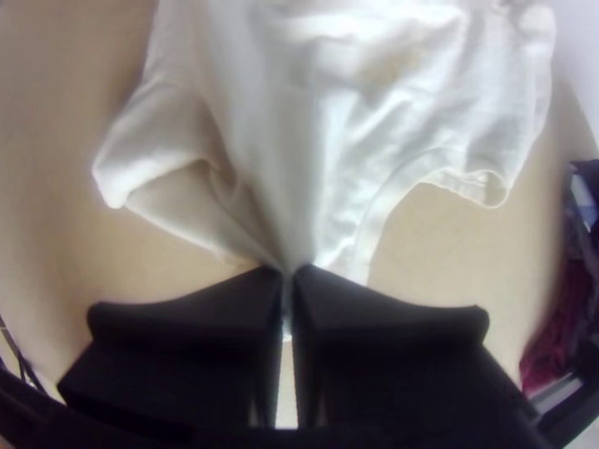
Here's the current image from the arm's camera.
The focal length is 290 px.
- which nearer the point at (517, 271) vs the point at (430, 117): the point at (430, 117)
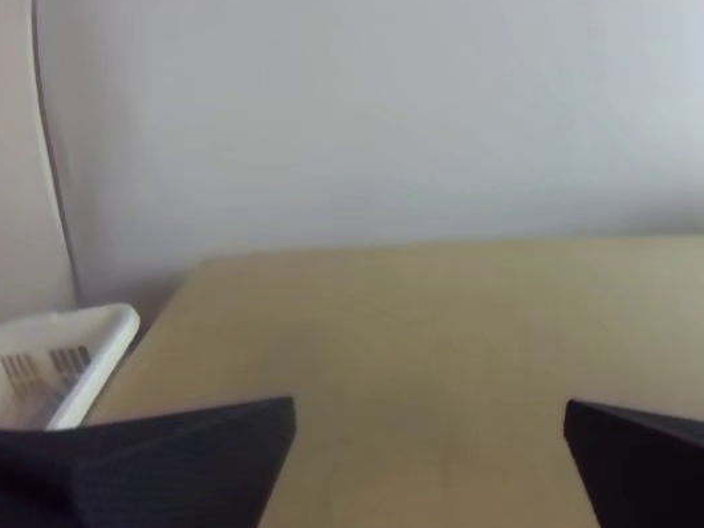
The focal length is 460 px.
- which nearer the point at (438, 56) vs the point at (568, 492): the point at (568, 492)
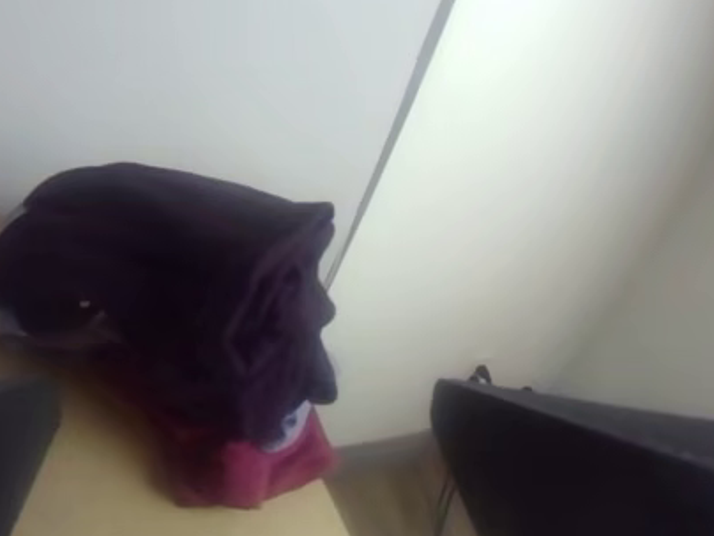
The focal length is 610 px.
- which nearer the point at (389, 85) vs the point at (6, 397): the point at (6, 397)
